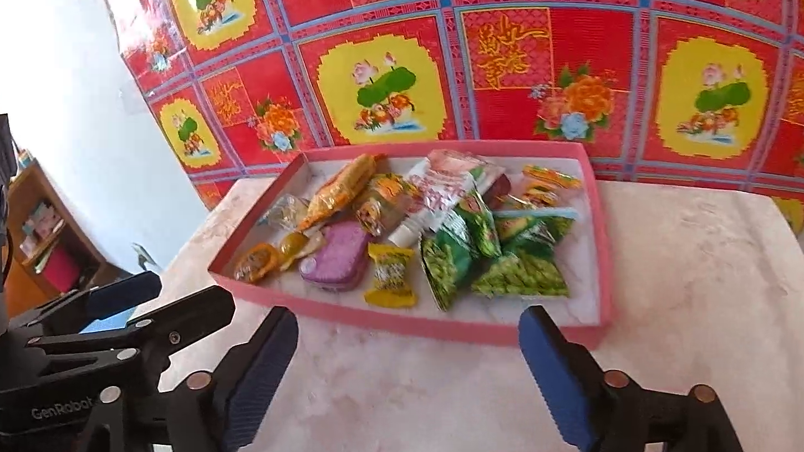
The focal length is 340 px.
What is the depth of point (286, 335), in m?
0.10
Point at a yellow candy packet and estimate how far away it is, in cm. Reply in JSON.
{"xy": [392, 290], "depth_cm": 21.4}
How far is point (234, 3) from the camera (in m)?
0.24
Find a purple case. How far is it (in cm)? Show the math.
Pixel: (336, 268)
Opposite edges: (319, 287), (363, 228)
Size in pixels = sqrt((363 - 319)^2 + (287 - 228)^2) = 74 px
Real size ≈ 5.5 cm
Distance from the camera = focal length * real size / size in pixels = 340 * 5.5 / 74 = 25.3 cm
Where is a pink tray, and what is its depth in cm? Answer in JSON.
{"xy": [586, 273], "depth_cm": 20.1}
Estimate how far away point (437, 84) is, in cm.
26.4
